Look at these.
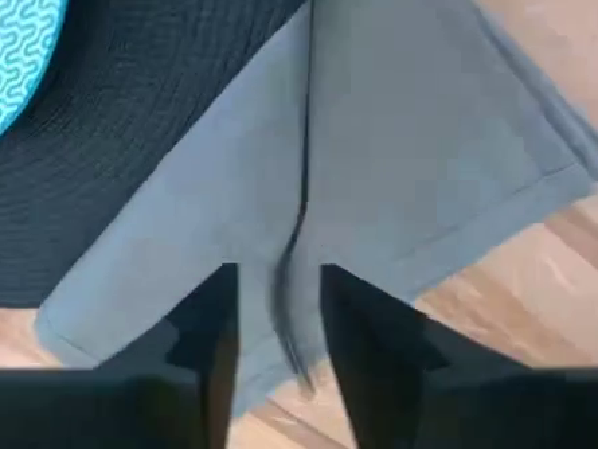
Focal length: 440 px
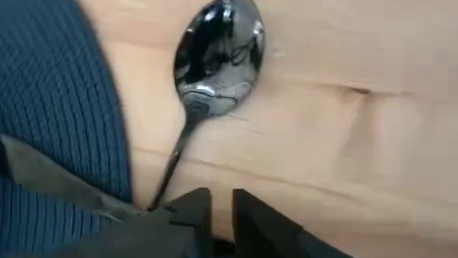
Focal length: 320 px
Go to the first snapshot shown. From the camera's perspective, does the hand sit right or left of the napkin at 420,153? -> left
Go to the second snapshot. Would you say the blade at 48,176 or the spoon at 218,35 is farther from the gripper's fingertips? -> blade
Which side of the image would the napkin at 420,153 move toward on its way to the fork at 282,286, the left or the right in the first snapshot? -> left
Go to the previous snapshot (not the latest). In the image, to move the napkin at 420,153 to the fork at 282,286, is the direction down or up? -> down
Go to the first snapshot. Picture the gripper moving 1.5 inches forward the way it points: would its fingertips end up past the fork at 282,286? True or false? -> False.
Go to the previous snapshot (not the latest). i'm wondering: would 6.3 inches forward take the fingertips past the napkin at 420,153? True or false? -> True.
